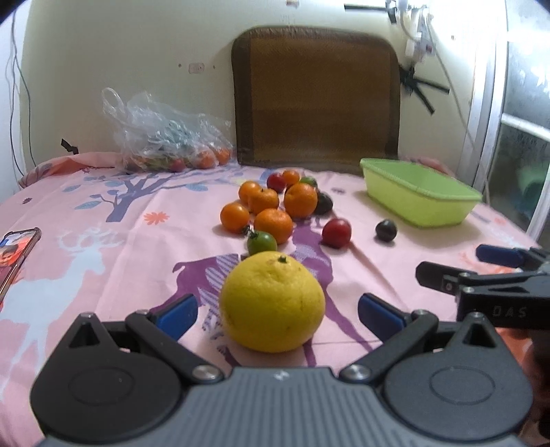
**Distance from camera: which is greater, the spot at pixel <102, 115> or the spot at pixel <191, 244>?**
The farther one is the spot at pixel <102, 115>.

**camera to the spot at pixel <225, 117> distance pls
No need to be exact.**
Estimated at 51 centimeters.

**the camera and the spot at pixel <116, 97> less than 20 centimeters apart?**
no

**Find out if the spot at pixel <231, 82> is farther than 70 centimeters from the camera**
no

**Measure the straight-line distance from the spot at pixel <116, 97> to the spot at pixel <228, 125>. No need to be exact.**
26 centimeters or so.

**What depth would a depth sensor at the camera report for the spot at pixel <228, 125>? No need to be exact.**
51 centimeters.

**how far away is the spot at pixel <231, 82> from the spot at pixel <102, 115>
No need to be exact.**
~32 centimeters

